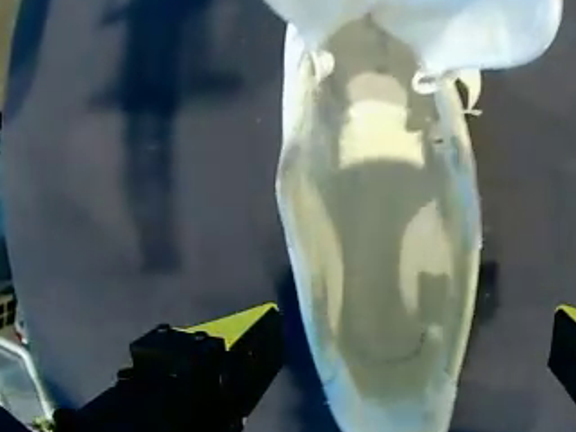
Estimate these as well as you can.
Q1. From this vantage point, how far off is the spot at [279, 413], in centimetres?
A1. 25.8 cm

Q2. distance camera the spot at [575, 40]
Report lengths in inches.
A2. 7.0 in

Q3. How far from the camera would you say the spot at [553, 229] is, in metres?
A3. 0.196 m

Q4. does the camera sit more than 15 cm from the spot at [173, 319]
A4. yes

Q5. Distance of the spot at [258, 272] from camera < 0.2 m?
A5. no

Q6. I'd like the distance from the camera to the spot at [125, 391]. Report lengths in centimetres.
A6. 7.5 cm

